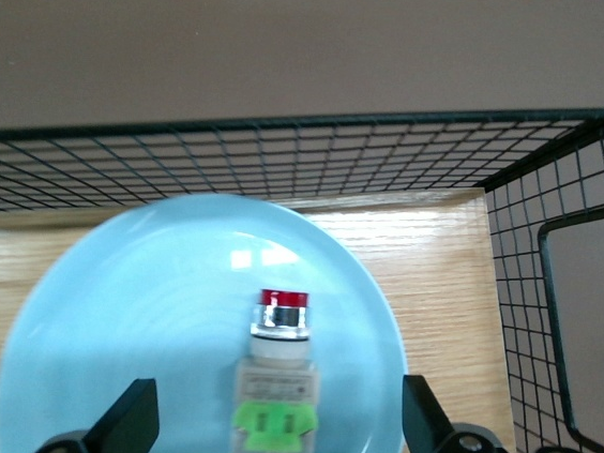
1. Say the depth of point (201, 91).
About 40 cm.
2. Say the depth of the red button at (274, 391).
About 19 cm.
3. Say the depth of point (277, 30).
About 41 cm.
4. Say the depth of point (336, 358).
About 21 cm.
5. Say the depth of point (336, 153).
About 29 cm.
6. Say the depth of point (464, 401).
About 22 cm.
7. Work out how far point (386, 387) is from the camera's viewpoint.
About 21 cm.
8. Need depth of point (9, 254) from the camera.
About 21 cm.
